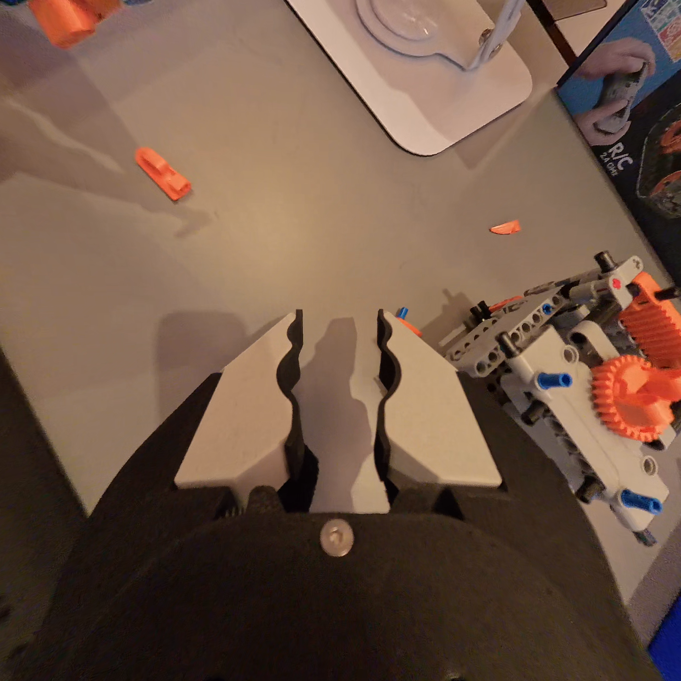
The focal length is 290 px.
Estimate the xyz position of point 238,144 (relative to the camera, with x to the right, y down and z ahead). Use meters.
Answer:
(-0.069, -0.133, 0.194)

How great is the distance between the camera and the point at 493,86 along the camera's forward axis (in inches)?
9.83

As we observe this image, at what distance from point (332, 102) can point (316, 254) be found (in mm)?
125

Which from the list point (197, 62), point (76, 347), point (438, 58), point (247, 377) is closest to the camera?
point (247, 377)

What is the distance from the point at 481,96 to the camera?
9.64 inches

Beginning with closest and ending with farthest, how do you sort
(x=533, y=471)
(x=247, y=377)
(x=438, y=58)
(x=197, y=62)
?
(x=533, y=471) < (x=247, y=377) < (x=197, y=62) < (x=438, y=58)

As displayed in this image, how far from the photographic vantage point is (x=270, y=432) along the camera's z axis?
0.238 ft

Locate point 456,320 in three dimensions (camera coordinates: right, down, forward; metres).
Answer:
(0.084, -0.015, 0.208)

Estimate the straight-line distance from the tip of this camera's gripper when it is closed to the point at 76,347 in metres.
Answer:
0.14

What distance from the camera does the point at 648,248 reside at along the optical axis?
10.31 inches

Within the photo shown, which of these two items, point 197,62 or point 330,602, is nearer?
point 330,602

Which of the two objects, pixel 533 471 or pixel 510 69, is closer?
pixel 533 471

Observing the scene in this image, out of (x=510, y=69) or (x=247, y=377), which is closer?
(x=247, y=377)

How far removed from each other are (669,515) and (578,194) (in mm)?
269

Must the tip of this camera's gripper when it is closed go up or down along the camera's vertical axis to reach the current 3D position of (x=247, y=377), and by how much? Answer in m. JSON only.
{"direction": "down", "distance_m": 0.027}

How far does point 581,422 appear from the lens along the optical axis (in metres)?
0.10

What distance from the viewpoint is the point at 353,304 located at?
193 millimetres

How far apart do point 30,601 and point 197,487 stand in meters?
0.14

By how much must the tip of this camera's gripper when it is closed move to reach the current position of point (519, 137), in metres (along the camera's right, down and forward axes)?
(0.157, -0.164, 0.099)

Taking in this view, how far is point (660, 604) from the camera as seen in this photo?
203 millimetres

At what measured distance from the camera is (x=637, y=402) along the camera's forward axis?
9.2 centimetres

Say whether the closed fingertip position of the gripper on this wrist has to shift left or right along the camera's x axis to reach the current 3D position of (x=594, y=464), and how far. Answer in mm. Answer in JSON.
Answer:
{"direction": "right", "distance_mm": 87}

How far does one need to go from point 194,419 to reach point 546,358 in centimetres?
11.6

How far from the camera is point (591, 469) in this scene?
0.323 feet

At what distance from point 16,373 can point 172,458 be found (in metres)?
0.15

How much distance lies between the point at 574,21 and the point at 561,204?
222mm

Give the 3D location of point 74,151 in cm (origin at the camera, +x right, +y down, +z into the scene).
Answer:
(-15.9, -11.3, 17.1)
